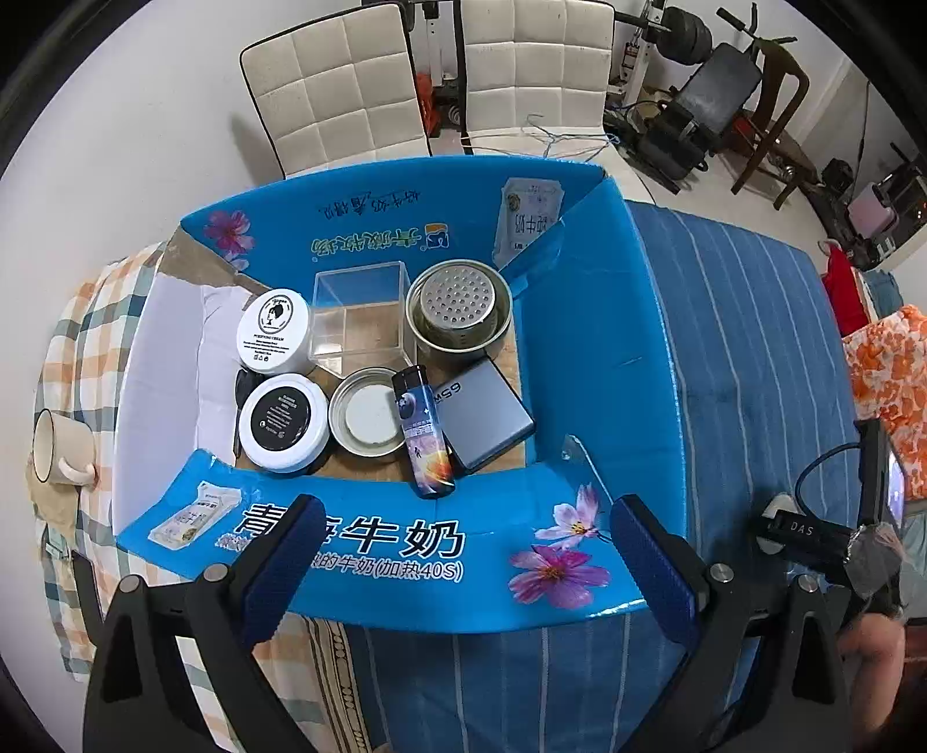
<question>Is the grey power bank narrow enough for gripper fingers that max out at 40 mm?</question>
<answer>nope</answer>
<question>From the camera's view, to reach the open blue milk carton box at pixel (x=603, y=359), which way must the metal strainer pot at pixel (x=459, y=310) travel horizontally?</question>
<answer>right</answer>
<question>Quick check: is the galaxy-print lighter narrow enough for fingers that open to 46 mm?</question>
<answer>yep</answer>
<question>In this photo, which way must the galaxy-print lighter travel vertically to reach the metal strainer pot at pixel (x=459, y=310): up or down?</question>
<answer>up</answer>
